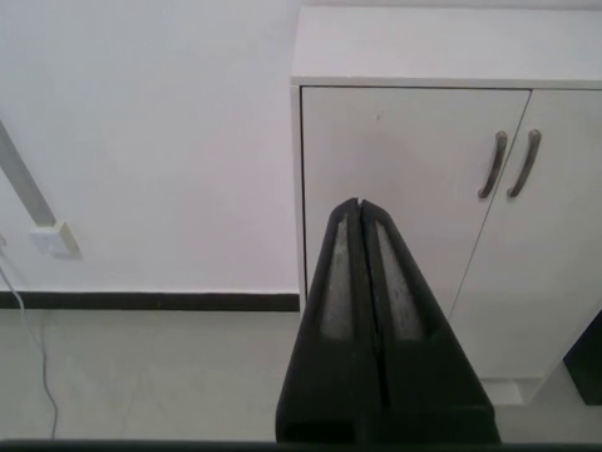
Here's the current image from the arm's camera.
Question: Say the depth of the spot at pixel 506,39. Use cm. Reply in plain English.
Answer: Relative to the camera, the spot at pixel 506,39 sits at a depth of 53.4 centimetres.

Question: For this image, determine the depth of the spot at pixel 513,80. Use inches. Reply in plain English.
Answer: From where the picture was taken, the spot at pixel 513,80 is about 17.2 inches away.

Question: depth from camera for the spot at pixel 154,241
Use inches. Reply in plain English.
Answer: Relative to the camera, the spot at pixel 154,241 sits at a depth of 40.8 inches.

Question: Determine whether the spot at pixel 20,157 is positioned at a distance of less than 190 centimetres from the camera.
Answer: Yes

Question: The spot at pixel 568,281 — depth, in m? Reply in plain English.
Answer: Relative to the camera, the spot at pixel 568,281 sits at a depth of 0.660 metres.

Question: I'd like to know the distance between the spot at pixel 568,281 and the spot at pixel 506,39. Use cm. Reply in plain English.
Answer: The spot at pixel 568,281 and the spot at pixel 506,39 are 40.6 centimetres apart.

